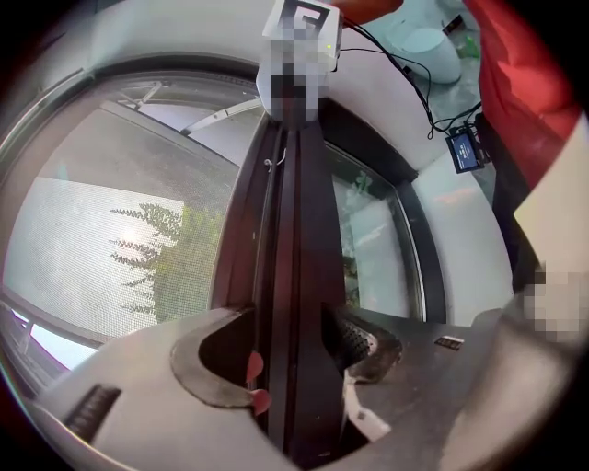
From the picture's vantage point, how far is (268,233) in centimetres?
11.7

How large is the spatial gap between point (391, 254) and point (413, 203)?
0.269m

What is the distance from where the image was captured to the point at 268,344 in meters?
0.090

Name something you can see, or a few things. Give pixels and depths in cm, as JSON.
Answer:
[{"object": "bar", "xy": [290, 231], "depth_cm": 12.0}]

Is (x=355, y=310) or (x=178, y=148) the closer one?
(x=355, y=310)

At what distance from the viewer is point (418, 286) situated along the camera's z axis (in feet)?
1.495

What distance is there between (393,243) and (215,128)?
90.3 centimetres

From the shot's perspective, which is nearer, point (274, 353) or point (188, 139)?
point (274, 353)

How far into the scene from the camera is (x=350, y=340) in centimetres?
6.2

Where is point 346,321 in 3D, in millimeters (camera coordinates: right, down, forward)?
(29, 47, 66)

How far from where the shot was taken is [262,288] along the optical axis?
0.103 meters

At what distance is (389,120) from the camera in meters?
0.355

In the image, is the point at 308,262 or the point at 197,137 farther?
the point at 197,137

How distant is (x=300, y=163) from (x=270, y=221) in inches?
3.38

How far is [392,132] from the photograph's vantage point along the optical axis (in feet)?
1.296

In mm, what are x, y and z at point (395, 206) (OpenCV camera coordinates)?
(519, -146, 616)

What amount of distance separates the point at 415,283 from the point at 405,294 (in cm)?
6.6

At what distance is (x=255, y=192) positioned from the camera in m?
0.125
